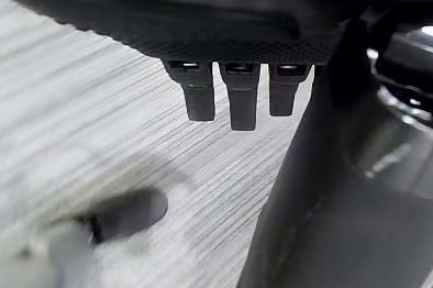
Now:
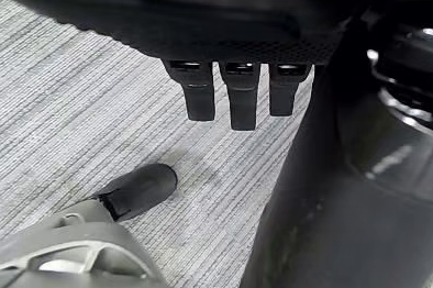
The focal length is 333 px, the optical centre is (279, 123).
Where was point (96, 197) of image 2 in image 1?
[83, 217]
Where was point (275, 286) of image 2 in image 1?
on the gripper
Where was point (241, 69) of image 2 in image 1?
on the gripper
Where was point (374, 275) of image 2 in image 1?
on the gripper
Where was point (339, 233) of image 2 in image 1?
on the gripper
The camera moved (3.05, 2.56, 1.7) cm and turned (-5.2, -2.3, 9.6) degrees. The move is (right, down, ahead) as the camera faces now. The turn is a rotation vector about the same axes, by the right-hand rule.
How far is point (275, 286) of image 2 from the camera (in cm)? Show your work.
In image 1: it moves with the camera, so can't triangulate
Depth by eye ≈ 7.9 cm
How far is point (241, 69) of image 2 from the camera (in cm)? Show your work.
In image 1: it moves with the camera, so can't triangulate
Depth by eye ≈ 12.8 cm
